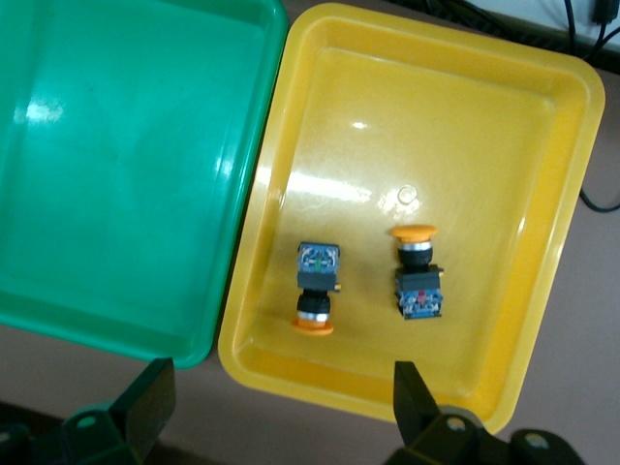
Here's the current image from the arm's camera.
Estimate how far from the lens the yellow tray is. (in centimetres) Digits only.

34

I'm about to grab the yellow tray. How wide is it in centimetres? Digits only.

27

